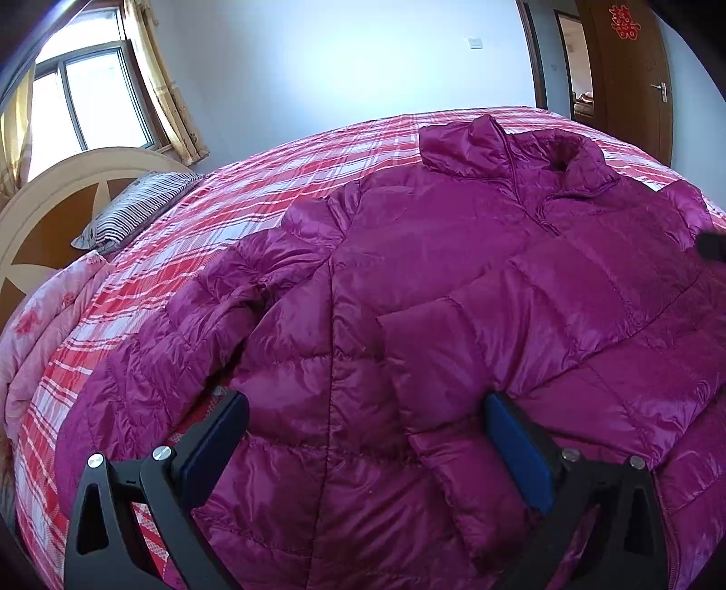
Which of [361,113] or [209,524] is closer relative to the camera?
[209,524]

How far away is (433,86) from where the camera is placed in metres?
1.44

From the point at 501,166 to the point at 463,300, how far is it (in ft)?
0.57

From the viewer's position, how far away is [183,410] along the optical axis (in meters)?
0.14

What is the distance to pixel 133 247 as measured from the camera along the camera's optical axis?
1.904 ft

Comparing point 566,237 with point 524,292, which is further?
point 566,237

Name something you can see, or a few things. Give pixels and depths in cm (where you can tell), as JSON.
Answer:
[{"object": "brown door", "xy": [635, 77]}, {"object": "red plaid bedsheet", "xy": [281, 182], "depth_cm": 48.0}, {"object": "bunched pink quilt", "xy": [41, 326]}, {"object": "striped pillow", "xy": [131, 208]}, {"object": "magenta quilted puffer jacket", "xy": [409, 281], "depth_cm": 14.7}]

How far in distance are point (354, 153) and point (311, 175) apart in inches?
4.96

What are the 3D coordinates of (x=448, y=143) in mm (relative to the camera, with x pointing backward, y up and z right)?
(-229, 166, 80)

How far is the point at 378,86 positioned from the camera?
4.852 feet

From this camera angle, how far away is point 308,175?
0.46m

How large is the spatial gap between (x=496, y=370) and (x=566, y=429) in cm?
3.8

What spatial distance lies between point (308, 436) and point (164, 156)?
175.1 cm

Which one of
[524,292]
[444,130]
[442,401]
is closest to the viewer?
[442,401]

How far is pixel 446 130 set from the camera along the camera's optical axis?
227 millimetres

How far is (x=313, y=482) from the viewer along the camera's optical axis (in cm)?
9.0

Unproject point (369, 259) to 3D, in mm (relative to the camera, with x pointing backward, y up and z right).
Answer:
(-171, 33, 2)

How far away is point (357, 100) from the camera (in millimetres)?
1559
